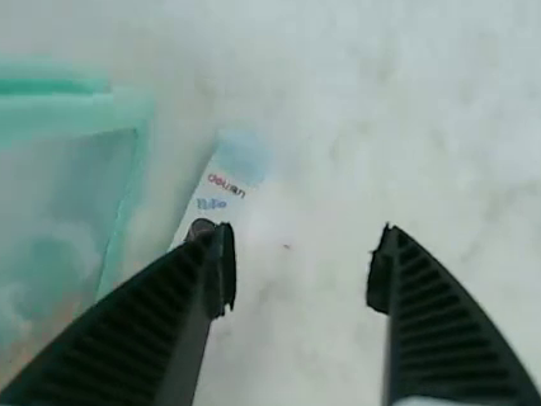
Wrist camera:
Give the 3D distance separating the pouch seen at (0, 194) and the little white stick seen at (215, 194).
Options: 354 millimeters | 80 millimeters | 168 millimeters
80 millimeters
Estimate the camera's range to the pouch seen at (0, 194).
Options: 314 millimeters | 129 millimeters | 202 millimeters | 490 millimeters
202 millimeters
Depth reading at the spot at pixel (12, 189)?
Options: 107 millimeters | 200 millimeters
200 millimeters
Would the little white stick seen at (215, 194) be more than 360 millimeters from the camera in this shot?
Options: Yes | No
No
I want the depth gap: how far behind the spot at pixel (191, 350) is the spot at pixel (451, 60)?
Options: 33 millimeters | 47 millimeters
47 millimeters
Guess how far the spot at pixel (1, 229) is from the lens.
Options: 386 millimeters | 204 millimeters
204 millimeters
